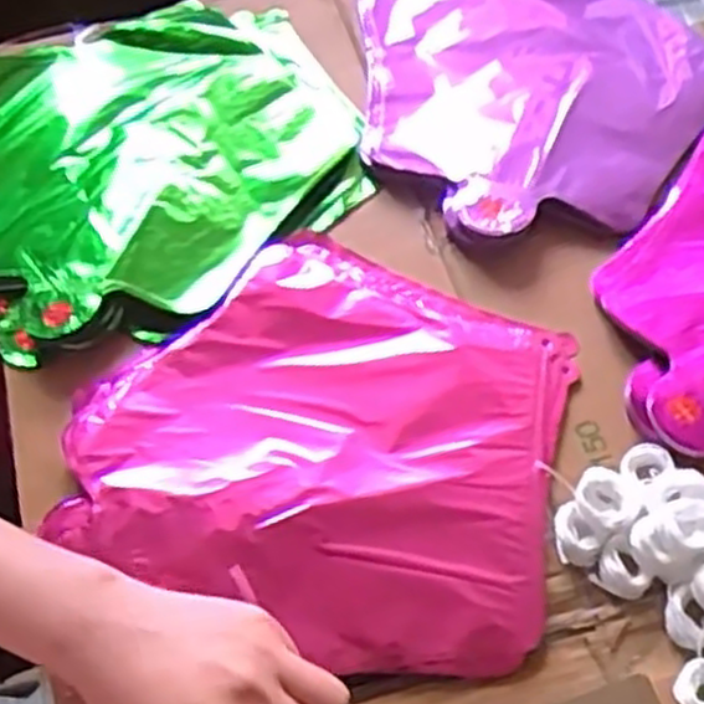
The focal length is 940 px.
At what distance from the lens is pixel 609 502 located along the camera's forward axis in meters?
0.453

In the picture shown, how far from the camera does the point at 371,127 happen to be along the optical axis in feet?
1.919

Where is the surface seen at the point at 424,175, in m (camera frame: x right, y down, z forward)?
(0.043, -0.105, 0.565)

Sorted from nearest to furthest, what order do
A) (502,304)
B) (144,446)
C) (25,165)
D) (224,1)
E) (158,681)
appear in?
1. (158,681)
2. (144,446)
3. (502,304)
4. (25,165)
5. (224,1)

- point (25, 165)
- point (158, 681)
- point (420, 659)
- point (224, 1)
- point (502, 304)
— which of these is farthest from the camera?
point (224, 1)

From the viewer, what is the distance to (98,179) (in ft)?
1.860

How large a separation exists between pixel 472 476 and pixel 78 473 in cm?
19.2

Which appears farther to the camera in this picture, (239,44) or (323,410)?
(239,44)

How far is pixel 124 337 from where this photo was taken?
0.516 metres

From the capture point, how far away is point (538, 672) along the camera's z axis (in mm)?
421

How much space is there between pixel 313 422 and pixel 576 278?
17.4cm

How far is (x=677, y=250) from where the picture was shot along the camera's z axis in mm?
540

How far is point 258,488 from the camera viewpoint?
0.453 m

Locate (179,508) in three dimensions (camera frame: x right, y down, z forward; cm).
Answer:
(-8.2, 7.5, 44.6)

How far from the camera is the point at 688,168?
0.572 metres

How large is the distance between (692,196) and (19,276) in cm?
39.0

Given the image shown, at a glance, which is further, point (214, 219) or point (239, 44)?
point (239, 44)

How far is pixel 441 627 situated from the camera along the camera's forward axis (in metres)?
0.420

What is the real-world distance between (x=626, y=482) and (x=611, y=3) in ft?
1.229

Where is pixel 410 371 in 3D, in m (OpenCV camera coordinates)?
(0.030, 0.010, 0.494)

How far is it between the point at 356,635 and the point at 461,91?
348mm

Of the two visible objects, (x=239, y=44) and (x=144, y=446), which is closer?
(x=144, y=446)

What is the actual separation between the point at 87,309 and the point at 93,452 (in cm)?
8.5
